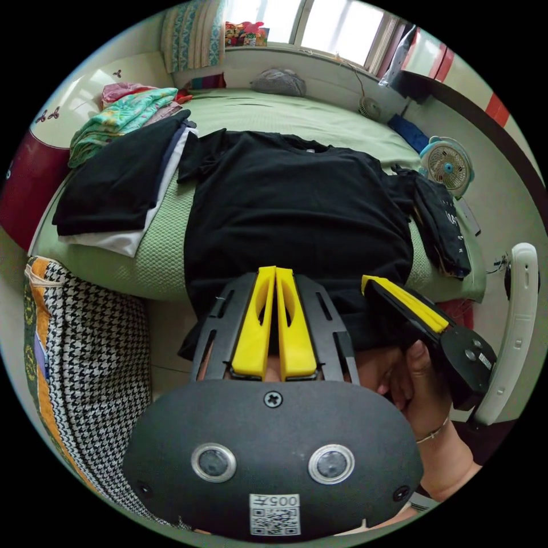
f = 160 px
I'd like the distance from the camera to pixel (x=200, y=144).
~292 mm

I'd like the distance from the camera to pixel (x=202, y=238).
~251 mm

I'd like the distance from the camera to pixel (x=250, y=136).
~316 mm

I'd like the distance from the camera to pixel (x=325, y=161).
~334 mm

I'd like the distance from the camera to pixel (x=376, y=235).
~288 mm

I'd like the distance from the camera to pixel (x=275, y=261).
~258 mm

